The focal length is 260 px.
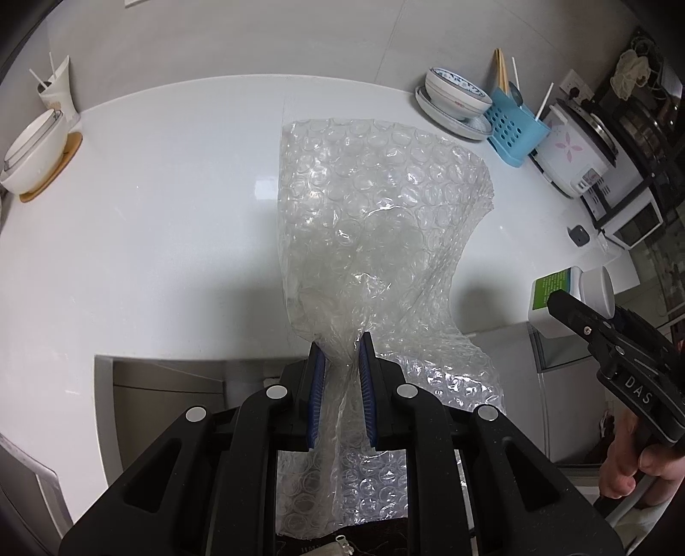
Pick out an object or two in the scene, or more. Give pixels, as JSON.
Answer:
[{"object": "wooden coaster", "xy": [72, 149]}, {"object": "paper cup", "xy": [58, 89]}]

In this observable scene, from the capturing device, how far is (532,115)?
40.8cm

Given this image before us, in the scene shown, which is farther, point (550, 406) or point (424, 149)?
point (550, 406)

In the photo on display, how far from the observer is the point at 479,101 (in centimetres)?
37.2

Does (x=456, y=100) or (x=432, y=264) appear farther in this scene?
(x=456, y=100)

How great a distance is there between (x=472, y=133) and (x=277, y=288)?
47.3cm

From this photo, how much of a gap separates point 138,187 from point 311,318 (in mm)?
299

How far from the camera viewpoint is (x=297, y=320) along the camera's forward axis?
0.395ft

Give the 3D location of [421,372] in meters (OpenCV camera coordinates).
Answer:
(0.040, 0.045, 0.119)

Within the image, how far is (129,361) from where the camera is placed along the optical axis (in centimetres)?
17.5

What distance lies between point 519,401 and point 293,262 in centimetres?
162.2

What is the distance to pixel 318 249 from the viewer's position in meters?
0.12

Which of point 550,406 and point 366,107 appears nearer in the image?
point 366,107

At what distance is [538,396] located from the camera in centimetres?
117.9

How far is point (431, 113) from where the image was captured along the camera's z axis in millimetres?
433

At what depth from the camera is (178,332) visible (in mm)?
196

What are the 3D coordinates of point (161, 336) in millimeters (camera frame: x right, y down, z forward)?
(-157, 49, 190)

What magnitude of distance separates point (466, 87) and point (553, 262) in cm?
43.8
